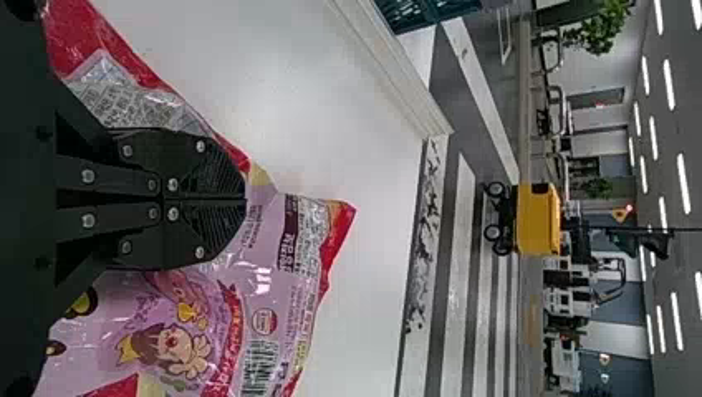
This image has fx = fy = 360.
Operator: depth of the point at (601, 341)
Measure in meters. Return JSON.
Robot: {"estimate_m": 10.92}
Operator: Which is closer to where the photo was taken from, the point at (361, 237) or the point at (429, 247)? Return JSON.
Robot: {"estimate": "point at (361, 237)"}
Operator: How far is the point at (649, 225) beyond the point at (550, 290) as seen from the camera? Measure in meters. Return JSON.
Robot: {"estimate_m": 1.82}
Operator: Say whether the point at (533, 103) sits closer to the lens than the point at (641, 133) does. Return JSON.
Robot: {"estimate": true}
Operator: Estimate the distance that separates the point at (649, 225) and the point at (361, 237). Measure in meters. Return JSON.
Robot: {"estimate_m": 12.20}
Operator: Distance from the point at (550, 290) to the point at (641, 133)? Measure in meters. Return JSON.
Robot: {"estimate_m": 5.73}
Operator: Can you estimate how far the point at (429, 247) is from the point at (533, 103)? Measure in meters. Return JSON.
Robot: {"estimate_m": 5.83}
